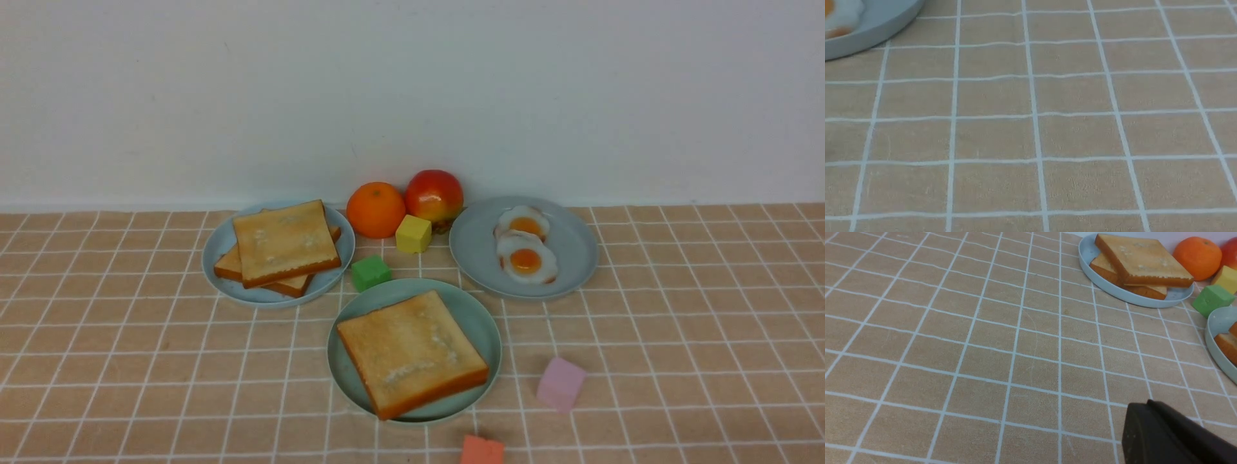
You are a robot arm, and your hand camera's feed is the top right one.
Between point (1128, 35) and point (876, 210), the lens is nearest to point (876, 210).
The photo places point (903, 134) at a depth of 35.7 centimeters.
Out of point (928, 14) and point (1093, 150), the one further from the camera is point (928, 14).
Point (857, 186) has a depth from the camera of 32.3 centimeters.
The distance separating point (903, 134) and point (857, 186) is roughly 4.7 centimeters.
